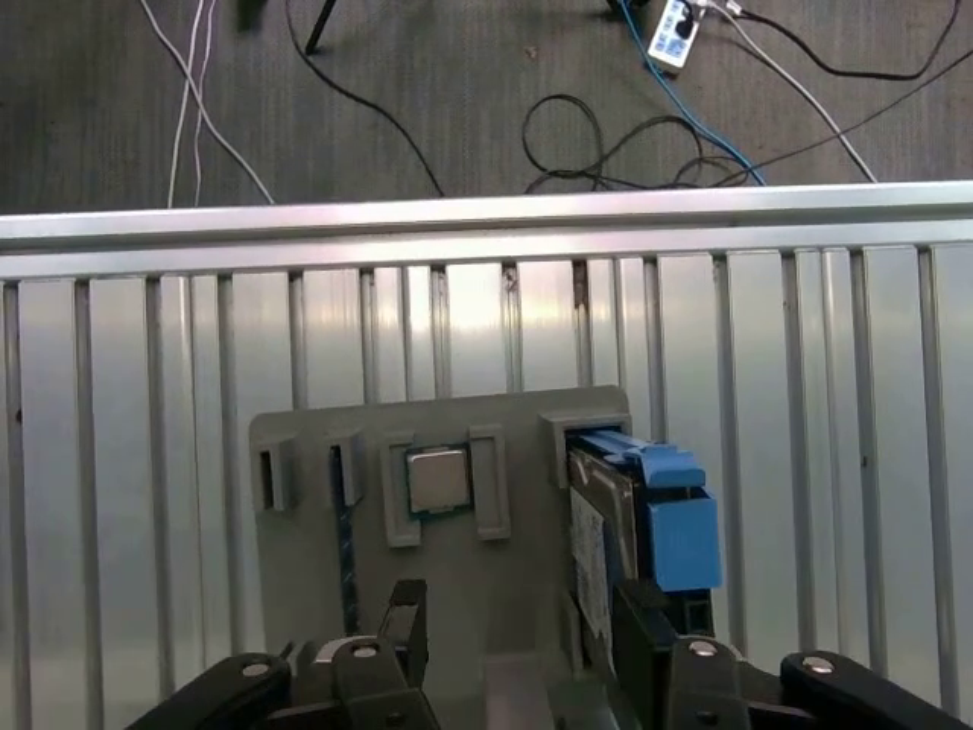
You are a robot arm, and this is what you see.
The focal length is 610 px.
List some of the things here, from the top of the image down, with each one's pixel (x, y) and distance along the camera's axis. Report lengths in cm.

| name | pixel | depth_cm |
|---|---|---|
| white power strip | [666, 47] | 118.2 |
| hard drive | [640, 510] | 18.1 |

